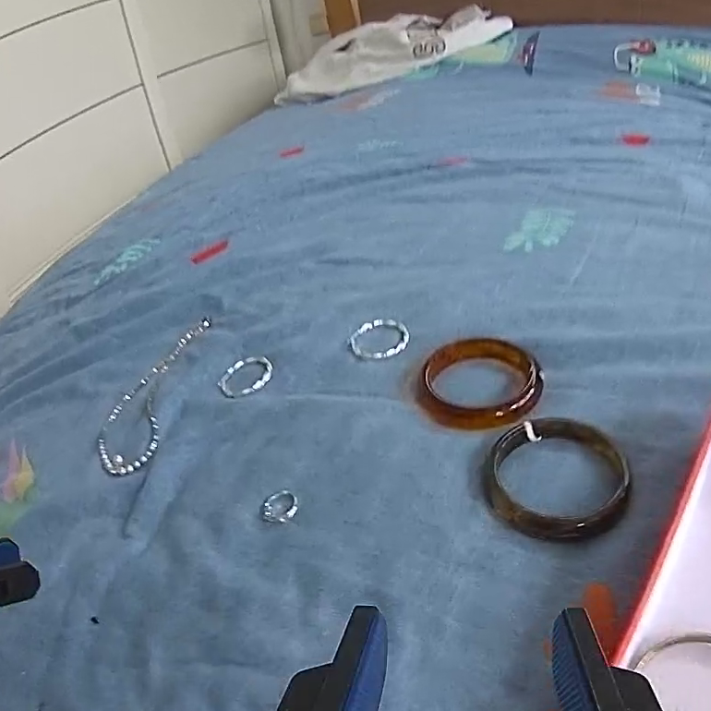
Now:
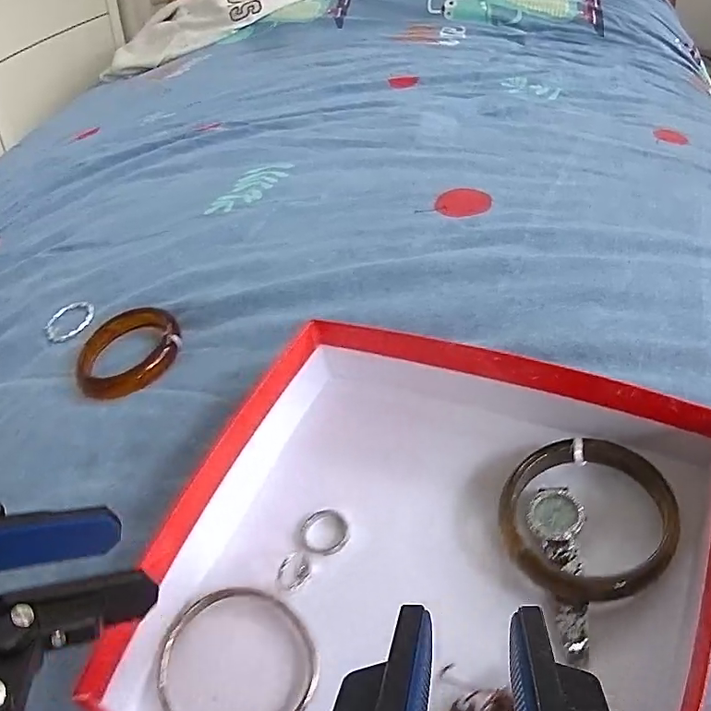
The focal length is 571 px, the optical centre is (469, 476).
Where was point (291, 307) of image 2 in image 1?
[653, 361]
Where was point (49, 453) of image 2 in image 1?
[409, 480]
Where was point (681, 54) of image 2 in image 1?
out of view
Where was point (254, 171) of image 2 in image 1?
[535, 213]
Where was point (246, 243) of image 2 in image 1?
[570, 287]
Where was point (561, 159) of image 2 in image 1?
out of view
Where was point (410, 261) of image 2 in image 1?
out of view
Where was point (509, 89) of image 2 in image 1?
out of view
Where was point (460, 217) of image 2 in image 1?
out of view
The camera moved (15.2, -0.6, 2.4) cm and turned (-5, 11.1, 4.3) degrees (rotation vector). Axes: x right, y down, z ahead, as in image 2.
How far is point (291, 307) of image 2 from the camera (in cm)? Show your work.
Match in image 1: (653, 361)
Lens distortion: too large to triangulate
Depth ≈ 32.7 cm
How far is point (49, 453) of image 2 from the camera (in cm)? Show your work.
Match in image 1: (409, 480)
Lens distortion: too large to triangulate
Depth ≈ 26.2 cm
